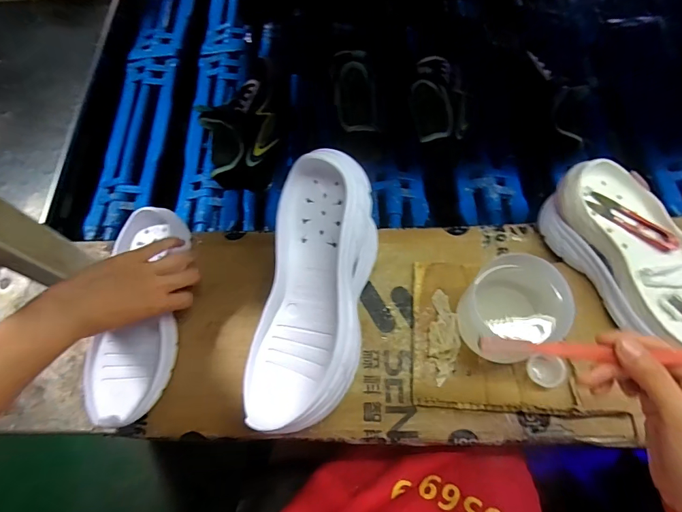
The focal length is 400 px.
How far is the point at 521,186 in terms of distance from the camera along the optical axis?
58.1 cm

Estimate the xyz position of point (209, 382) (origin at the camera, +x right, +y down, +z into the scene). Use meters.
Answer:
(-0.147, 0.142, 0.448)

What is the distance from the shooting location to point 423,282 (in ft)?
1.56

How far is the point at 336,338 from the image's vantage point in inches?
13.50

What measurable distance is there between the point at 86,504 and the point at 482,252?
1357mm

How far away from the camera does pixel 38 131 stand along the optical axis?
597mm

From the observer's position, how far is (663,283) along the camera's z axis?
16.58 inches

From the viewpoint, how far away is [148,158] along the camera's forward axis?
64.8cm

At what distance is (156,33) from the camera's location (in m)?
0.75

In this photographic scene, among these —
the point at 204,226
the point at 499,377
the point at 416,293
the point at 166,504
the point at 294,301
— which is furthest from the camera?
the point at 166,504

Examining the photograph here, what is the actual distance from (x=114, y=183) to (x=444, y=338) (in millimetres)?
541

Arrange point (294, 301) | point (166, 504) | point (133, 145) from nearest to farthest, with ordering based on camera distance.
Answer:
point (294, 301), point (133, 145), point (166, 504)

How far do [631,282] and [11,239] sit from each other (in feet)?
1.92

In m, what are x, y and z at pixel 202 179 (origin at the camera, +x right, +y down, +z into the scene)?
(-0.215, -0.119, 0.619)

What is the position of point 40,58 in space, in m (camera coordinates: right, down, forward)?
(-0.533, -0.349, 0.707)

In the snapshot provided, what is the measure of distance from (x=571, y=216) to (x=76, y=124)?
70.7cm

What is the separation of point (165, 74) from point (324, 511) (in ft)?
2.40

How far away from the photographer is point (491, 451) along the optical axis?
18.07 inches

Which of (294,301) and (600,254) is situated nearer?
(294,301)

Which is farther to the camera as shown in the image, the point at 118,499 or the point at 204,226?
the point at 118,499

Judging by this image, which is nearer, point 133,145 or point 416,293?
point 416,293

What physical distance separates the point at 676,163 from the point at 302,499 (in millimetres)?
702

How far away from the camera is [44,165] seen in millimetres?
576
